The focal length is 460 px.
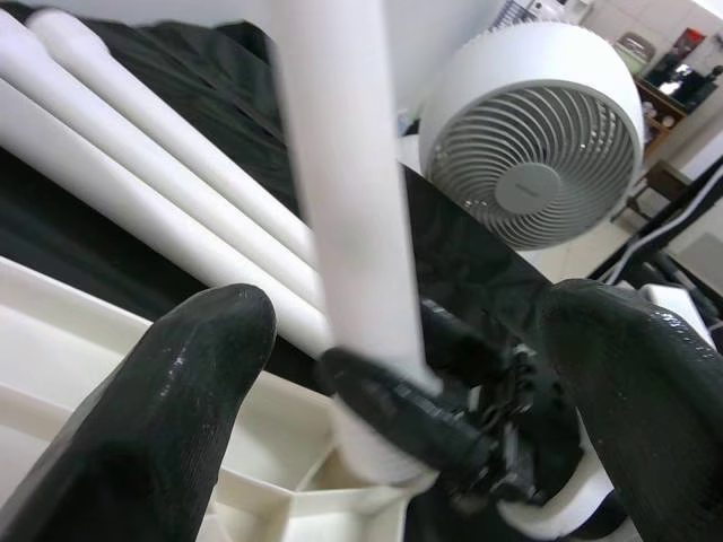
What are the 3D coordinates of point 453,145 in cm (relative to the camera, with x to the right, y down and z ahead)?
(10.4, -15.2, 55.0)

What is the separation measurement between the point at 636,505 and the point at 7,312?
266 millimetres

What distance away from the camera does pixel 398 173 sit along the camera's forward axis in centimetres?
16.4

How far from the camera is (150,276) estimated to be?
0.291 m

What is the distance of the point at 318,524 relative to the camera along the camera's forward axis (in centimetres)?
22.2

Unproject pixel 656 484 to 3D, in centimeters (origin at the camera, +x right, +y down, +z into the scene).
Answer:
(4.2, 3.1, 6.7)

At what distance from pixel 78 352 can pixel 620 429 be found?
241 mm

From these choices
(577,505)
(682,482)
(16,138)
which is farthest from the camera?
(16,138)

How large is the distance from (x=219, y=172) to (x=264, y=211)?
4.6 cm

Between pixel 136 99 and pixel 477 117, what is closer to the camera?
pixel 136 99

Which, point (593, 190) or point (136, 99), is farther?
point (593, 190)

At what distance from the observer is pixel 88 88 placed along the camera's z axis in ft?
1.109

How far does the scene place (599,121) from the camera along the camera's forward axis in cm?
52.5

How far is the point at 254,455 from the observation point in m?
0.238

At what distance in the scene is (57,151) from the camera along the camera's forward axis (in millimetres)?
283

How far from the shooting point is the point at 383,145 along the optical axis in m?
0.157

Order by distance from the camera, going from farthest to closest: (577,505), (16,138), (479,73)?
(479,73)
(16,138)
(577,505)

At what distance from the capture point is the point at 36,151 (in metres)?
0.281

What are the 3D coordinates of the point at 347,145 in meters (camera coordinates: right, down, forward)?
(-0.007, -0.042, 0.152)

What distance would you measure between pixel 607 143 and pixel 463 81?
0.188 m

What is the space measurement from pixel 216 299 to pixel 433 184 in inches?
20.65

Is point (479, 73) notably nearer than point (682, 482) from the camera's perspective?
No

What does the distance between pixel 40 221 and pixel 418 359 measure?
0.255m
